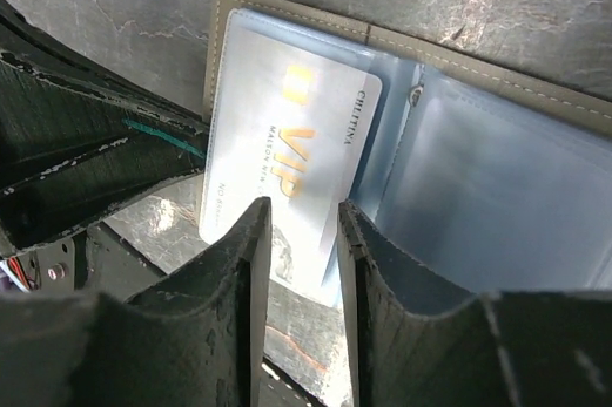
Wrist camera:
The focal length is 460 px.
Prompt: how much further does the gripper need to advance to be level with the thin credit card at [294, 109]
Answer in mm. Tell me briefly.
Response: Roughly 24 millimetres.

